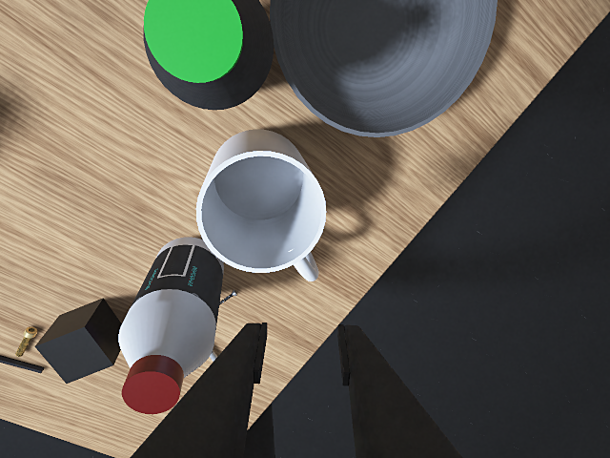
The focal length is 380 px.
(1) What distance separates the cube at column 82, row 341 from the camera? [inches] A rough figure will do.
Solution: ~12 inches.
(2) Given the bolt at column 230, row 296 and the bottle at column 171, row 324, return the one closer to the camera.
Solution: The bottle.
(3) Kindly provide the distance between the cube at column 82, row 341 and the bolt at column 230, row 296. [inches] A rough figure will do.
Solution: ~5 inches.
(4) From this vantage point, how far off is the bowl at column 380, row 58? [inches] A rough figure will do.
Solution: ~11 inches.
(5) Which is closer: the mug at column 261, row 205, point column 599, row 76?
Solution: The mug at column 261, row 205.
